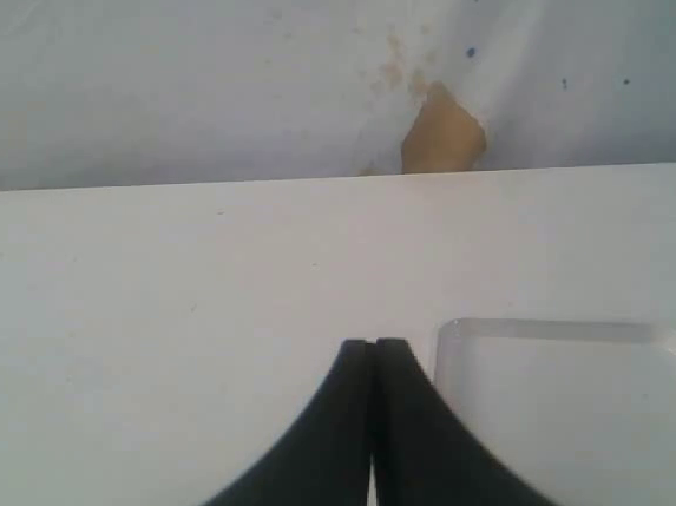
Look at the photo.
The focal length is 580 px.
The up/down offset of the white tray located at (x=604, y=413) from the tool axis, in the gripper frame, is 16.4 cm down.
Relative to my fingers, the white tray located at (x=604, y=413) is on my right.
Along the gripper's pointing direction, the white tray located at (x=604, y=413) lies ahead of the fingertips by 19.0 cm.
